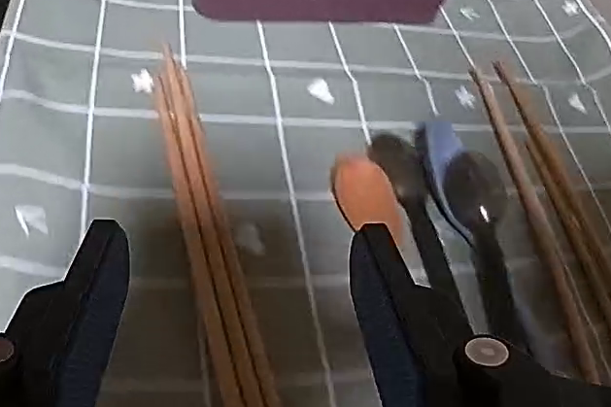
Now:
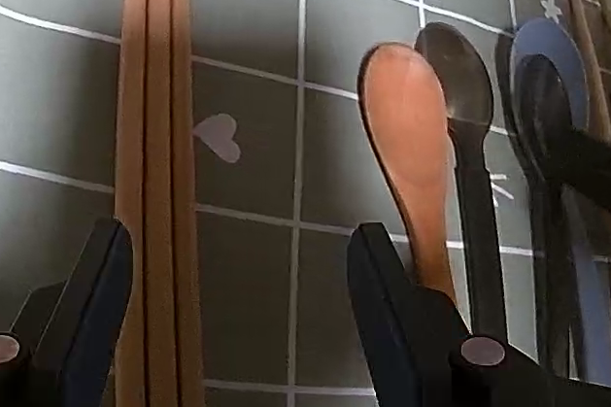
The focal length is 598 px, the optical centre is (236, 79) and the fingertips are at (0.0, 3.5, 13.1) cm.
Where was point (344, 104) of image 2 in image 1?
[323, 204]
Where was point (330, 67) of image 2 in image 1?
[310, 182]
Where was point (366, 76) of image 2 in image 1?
[336, 181]
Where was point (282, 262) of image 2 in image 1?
[305, 308]
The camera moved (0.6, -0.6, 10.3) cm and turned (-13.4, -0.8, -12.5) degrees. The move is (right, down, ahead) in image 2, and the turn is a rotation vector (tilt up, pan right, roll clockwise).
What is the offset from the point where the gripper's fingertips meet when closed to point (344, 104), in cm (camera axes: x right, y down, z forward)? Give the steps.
In image 1: (323, 204)
Lens distortion: too large to triangulate
Depth ~ 19.2 cm
Right of the camera = (x - centre x) * depth / focal length = (344 - 236) * 19.2 / 598 = 3.5 cm
Down from the camera = (y - centre y) * depth / focal length = (104 - 79) * 19.2 / 598 = 0.8 cm
Offset = (right, down, depth) - fingertips = (3.5, 0.8, 19.2) - (0.0, 3.5, 13.1) = (3.5, -2.7, 6.1) cm
Would the fingertips close on that exact spot? no
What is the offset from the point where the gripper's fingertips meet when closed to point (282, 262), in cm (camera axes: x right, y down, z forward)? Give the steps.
In image 1: (305, 308)
Lens distortion: too large to triangulate
Depth ~ 15.9 cm
Right of the camera ~ 1.3 cm
Down from the camera ~ 5.0 cm
Offset = (right, down, depth) - fingertips = (1.3, 5.0, 15.9) - (0.0, 3.5, 13.1) = (1.3, 1.5, 2.8) cm
Would the fingertips close on that exact spot? no
